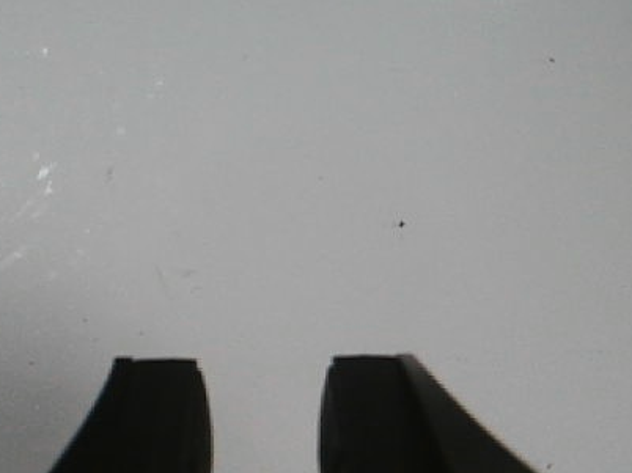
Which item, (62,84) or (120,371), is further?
(62,84)

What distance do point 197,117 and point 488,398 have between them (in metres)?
0.20

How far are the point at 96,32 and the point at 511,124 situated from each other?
0.24 metres

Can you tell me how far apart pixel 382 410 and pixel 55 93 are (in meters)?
0.33

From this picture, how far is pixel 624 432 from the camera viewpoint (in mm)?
396

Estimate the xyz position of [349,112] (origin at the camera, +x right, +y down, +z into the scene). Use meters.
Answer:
(0.018, -0.068, 0.426)

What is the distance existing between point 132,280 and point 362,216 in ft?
0.40

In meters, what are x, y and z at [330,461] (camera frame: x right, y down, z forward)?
(0.002, 0.029, 0.101)

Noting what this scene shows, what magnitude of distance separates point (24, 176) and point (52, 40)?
0.08 metres

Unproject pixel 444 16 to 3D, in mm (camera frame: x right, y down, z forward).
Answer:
(78, -134, 477)

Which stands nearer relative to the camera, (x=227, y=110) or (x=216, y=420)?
(x=216, y=420)

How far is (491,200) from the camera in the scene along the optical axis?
0.43m

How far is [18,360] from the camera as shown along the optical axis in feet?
1.06

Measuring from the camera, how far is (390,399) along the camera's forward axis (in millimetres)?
99

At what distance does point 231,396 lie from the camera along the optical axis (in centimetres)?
34.3

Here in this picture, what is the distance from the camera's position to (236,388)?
0.34 m

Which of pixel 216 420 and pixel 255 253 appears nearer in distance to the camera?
pixel 216 420

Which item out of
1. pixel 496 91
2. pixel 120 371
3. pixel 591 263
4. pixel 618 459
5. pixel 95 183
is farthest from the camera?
pixel 496 91

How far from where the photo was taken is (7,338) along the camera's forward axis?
1.062ft

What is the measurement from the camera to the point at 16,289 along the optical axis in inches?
13.11

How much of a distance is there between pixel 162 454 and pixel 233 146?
12.56 inches

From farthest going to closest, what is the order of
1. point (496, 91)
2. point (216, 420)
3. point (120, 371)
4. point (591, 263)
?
1. point (496, 91)
2. point (591, 263)
3. point (216, 420)
4. point (120, 371)

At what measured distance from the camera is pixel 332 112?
0.42 meters
